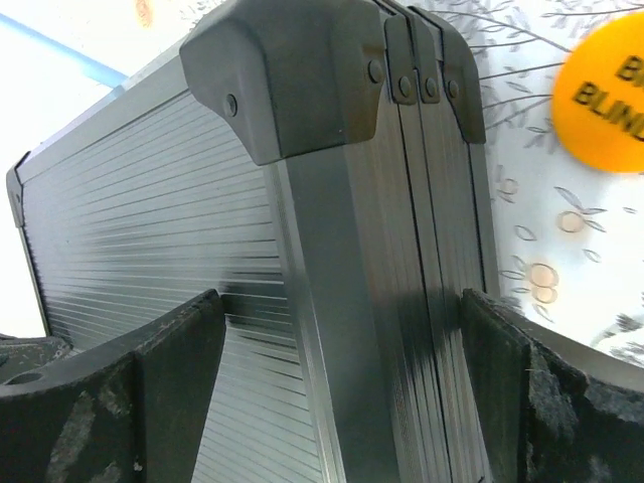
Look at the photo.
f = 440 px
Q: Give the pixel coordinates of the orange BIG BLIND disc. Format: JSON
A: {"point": [642, 91]}
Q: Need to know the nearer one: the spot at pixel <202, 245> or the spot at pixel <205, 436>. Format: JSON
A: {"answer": "spot at pixel <202, 245>"}
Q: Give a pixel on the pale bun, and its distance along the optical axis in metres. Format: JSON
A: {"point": null, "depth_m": null}
